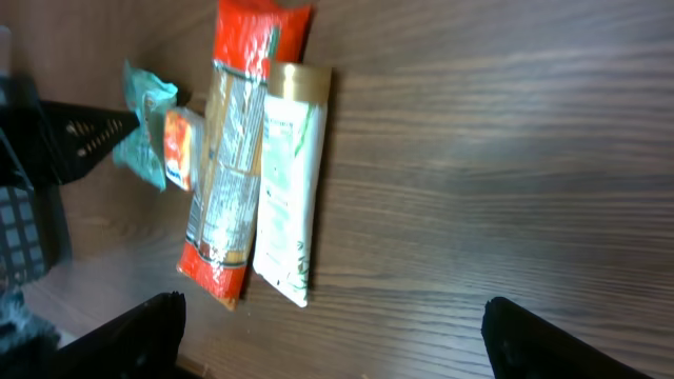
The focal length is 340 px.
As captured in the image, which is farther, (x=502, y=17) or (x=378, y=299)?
(x=378, y=299)

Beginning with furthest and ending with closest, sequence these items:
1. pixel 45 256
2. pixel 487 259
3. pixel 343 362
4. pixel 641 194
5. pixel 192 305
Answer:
1. pixel 45 256
2. pixel 192 305
3. pixel 343 362
4. pixel 487 259
5. pixel 641 194

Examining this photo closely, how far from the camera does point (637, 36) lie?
183mm

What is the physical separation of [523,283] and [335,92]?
7.88 inches

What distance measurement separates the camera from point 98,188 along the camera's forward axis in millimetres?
515

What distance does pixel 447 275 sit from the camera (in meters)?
0.261

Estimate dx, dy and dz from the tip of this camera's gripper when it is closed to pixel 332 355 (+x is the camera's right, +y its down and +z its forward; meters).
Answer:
(-0.001, 0.129, 0.238)

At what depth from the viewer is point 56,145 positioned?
270mm

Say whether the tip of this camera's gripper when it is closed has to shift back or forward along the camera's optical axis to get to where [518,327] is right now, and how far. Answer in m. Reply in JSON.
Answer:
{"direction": "back", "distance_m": 0.017}

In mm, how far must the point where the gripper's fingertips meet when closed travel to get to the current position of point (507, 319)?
44

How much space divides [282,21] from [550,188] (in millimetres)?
224

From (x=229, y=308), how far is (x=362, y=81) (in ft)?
0.912

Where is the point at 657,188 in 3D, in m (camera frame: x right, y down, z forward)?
(0.181, 0.001, 0.189)

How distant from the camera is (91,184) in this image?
20.67 inches

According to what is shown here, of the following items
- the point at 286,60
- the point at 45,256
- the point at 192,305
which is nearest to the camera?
the point at 286,60

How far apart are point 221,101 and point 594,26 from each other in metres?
0.267

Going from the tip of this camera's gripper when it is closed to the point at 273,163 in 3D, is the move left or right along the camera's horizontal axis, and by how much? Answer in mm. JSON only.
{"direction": "left", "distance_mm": 50}

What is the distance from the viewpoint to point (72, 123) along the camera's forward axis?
28.6 cm

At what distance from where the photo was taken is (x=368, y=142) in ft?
0.901

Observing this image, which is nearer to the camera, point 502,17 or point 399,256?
point 502,17

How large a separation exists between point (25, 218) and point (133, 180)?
241mm

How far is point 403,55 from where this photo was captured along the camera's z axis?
0.248m

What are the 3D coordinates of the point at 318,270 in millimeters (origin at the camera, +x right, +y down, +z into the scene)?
(-15, 78, 323)

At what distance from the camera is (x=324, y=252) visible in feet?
1.036

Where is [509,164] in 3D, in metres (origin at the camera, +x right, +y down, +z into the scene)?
(0.116, -0.015, 0.225)

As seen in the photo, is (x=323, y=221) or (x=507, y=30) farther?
(x=323, y=221)

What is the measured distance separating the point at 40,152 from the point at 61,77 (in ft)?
1.068
